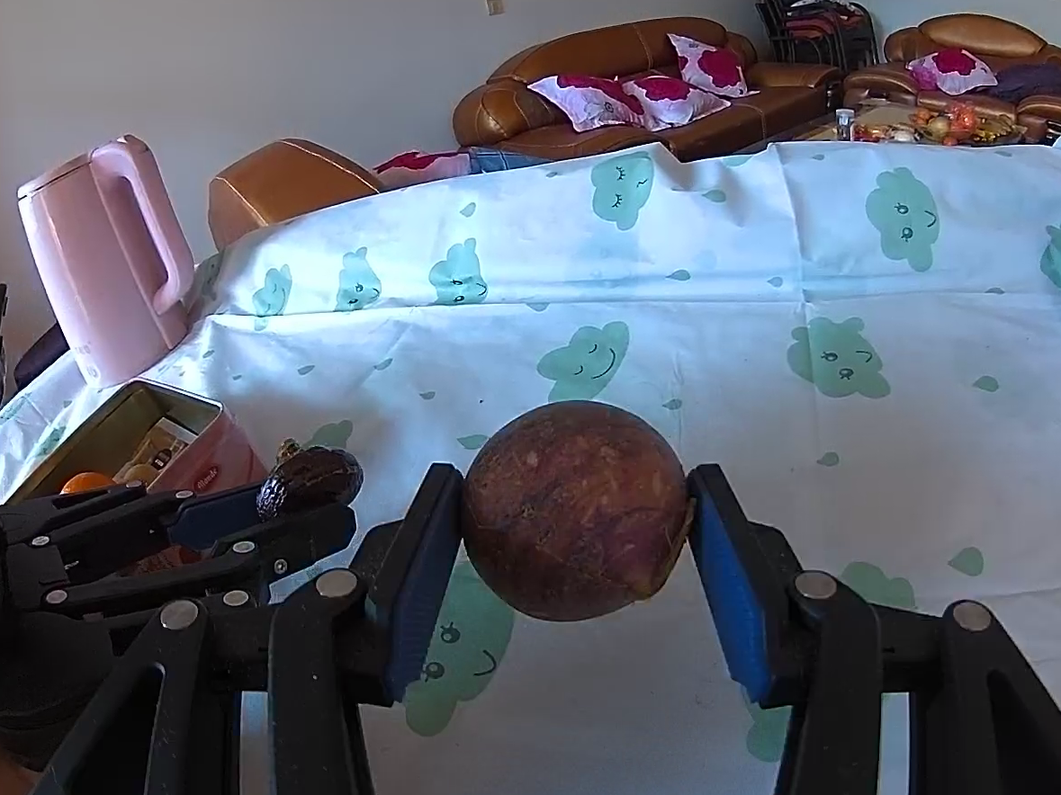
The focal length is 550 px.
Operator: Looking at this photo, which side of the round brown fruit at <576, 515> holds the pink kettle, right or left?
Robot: left
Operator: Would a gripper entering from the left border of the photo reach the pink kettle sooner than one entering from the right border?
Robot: yes
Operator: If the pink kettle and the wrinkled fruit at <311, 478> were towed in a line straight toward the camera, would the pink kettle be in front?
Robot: no
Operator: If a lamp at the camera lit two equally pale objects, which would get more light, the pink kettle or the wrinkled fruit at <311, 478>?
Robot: the wrinkled fruit
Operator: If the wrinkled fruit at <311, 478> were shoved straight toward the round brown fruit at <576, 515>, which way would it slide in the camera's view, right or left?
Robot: right
